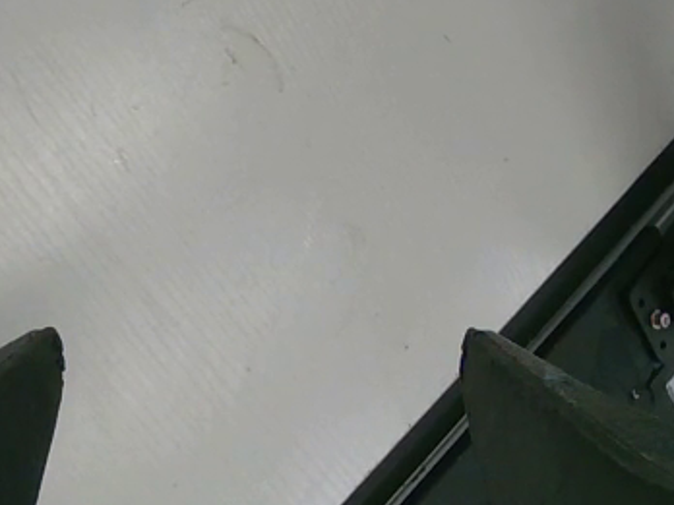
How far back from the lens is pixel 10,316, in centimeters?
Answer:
32.5cm
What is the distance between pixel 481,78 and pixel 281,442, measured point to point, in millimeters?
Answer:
246mm
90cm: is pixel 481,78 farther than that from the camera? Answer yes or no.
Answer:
No
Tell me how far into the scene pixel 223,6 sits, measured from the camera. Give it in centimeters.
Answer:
37.7cm
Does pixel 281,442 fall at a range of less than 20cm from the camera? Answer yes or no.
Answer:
No
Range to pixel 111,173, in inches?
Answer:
13.7in
